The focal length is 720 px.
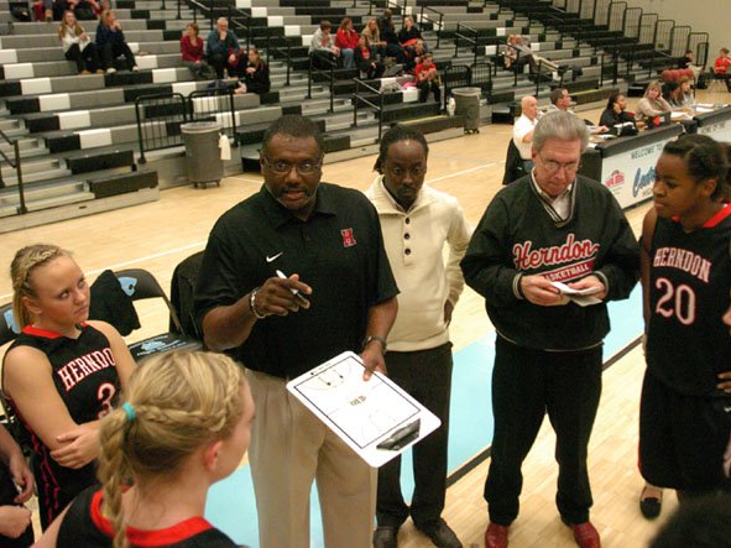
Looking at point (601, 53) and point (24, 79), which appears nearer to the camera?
point (24, 79)

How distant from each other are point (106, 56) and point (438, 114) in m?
6.94

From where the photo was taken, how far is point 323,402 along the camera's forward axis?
2235mm

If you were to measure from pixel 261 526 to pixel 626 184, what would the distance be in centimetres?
768

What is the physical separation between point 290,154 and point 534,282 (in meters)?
1.03

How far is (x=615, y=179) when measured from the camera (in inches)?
347

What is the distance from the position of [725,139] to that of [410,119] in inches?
238

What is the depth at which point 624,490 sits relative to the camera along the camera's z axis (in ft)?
11.7

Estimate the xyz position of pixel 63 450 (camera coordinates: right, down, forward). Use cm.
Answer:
(-91, 53, 215)

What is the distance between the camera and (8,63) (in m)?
11.7

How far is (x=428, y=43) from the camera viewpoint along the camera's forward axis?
2029 cm

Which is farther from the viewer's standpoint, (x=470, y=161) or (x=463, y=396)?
(x=470, y=161)

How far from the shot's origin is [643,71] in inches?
947

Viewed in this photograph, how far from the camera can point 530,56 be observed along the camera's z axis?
19.6m

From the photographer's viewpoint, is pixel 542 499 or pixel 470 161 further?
pixel 470 161

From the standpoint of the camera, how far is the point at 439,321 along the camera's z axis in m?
2.96

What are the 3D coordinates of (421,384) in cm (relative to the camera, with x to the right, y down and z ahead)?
(23, 46, 298)

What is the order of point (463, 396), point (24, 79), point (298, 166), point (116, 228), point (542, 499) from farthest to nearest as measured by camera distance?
1. point (24, 79)
2. point (116, 228)
3. point (463, 396)
4. point (542, 499)
5. point (298, 166)

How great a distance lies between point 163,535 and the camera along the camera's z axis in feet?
4.35

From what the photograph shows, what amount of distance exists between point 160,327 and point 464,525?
3241 millimetres

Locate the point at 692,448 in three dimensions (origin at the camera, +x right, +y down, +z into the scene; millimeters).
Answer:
(1197, 639, 2651)

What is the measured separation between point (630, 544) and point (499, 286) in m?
1.36

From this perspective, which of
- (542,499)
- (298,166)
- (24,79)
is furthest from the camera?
(24,79)
